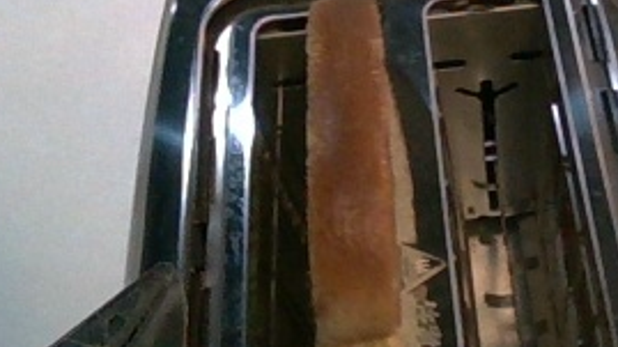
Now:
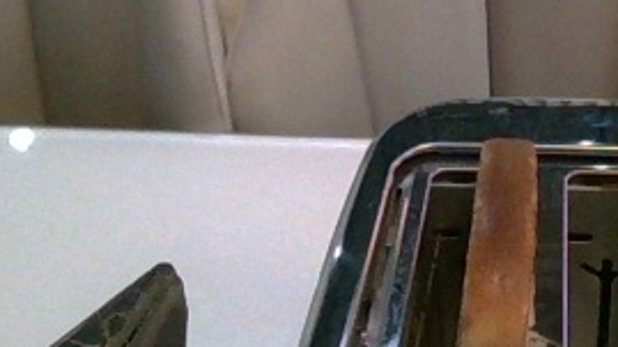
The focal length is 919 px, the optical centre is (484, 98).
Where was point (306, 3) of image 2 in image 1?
out of view
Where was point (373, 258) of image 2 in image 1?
[196, 155]
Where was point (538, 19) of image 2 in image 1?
out of view
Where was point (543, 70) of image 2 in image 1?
out of view
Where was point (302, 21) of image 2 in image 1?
out of view
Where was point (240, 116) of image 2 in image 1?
out of view
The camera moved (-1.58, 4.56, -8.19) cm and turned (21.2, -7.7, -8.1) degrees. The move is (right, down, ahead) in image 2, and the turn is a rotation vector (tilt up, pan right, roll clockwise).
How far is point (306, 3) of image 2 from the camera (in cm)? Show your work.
Match in image 1: out of view, so can't triangulate
Depth ≈ 80.3 cm
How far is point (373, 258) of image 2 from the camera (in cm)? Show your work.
Match in image 1: (196, 155)
Lens distortion: small
Without the rotation = (196, 155) rotated by (-21.2, 7.7, 8.1) degrees = (278, 475)
Shift in y = 475 - 258 = 217 px
Pixels from centre = 475 - 98 = 377 px
Depth = (focal length * move down - pixels from centre * move ahead) / shift = (919 * 4.56 - 377 * (-8.19)) / 217 = (4190.64 - (-3087.63)) / 217 = 7278.27 / 217 = 33.5 cm
